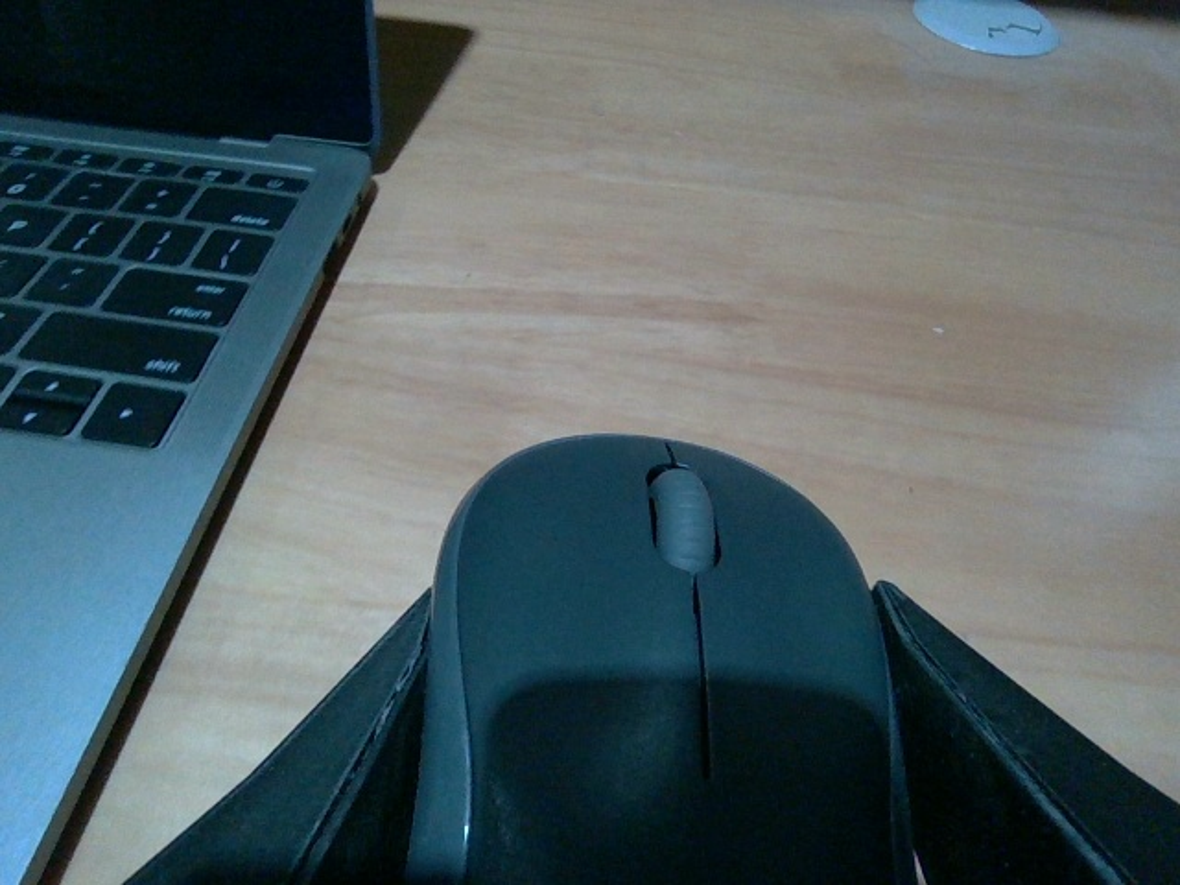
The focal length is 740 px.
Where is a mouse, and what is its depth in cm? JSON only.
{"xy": [660, 699], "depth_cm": 7.3}
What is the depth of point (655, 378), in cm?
21.0
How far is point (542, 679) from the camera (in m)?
0.073
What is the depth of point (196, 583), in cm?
15.9
